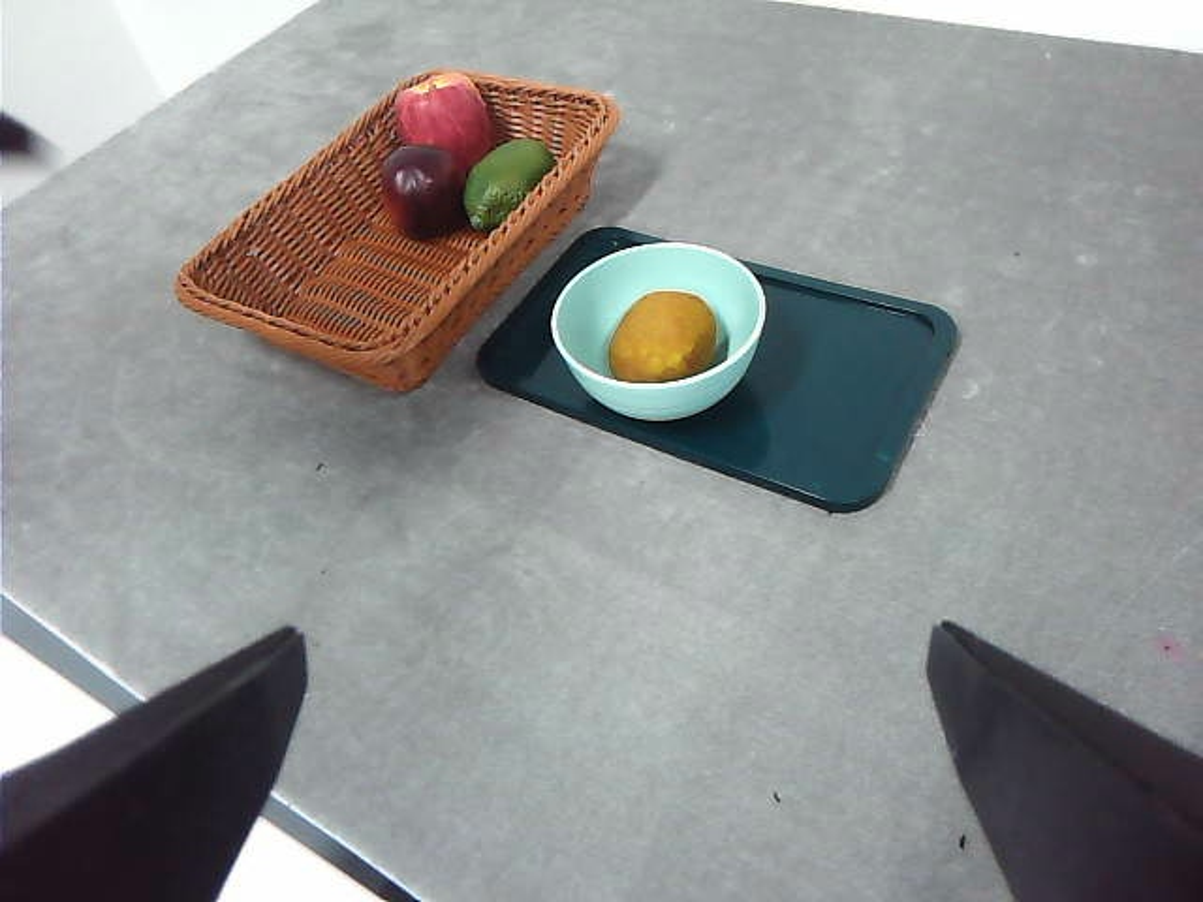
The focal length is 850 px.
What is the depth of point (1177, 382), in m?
0.47
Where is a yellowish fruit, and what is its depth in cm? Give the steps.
Location: (664, 335)
Opposite edges: (611, 337), (717, 337)
Size in pixels = 717 - 611 = 106 px
True size ≈ 6.2 cm
Depth = focal length · true size / size in pixels = 850 · 6.2 / 106 = 49.7 cm
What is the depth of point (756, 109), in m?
0.70
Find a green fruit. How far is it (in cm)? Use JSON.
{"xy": [504, 181], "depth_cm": 57.8}
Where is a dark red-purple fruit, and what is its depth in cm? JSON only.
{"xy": [421, 185], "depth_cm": 58.2}
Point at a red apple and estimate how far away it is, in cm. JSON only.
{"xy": [446, 119], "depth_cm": 61.7}
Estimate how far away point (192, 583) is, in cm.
46.7
